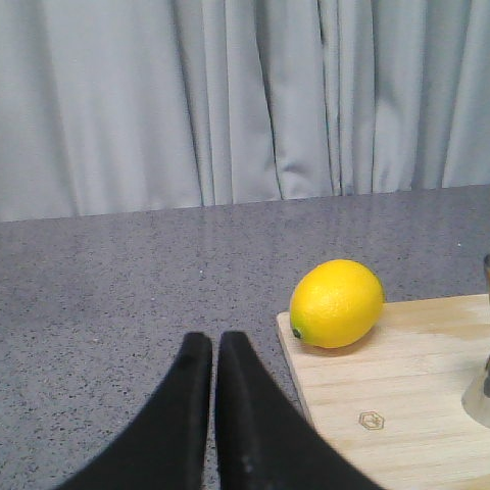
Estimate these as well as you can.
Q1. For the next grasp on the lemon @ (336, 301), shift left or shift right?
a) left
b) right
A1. b) right

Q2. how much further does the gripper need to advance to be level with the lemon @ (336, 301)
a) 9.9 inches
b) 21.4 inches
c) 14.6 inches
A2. a) 9.9 inches

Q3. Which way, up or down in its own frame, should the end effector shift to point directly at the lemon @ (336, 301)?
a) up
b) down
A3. b) down

